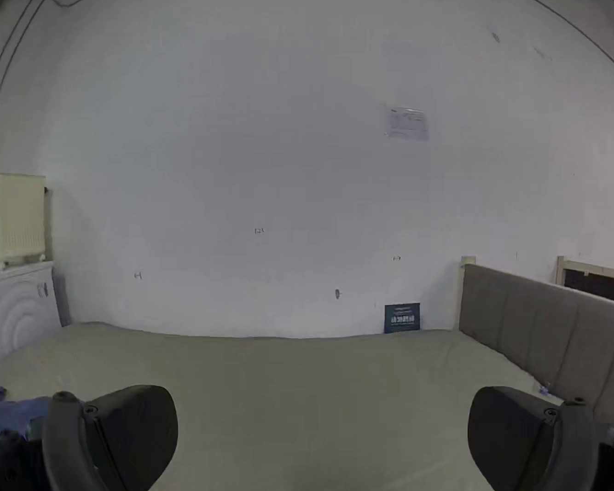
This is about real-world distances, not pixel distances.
dist the spot at (x=309, y=359) to the spot at (x=188, y=181) - 91.2 cm.
the spot at (x=246, y=162) z-depth - 109.6 cm.
the spot at (x=188, y=181) depth from viewpoint - 109.9 cm.
depth of the spot at (x=513, y=121) - 107.4 cm.
depth reading for the spot at (x=452, y=462) - 33.9 cm.
the spot at (x=505, y=94) observed depth - 106.3 cm.
the spot at (x=426, y=153)/the spot at (x=309, y=359) farther from lens - The spot at (x=426, y=153).
